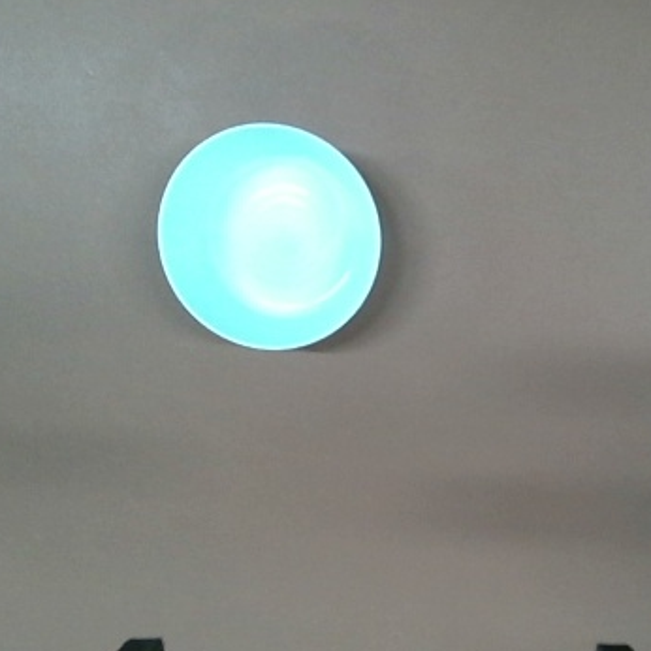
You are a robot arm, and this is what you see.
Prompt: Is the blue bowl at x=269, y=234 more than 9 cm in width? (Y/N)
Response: Y

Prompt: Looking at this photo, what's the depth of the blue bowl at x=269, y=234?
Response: Approximately 0.425 m.

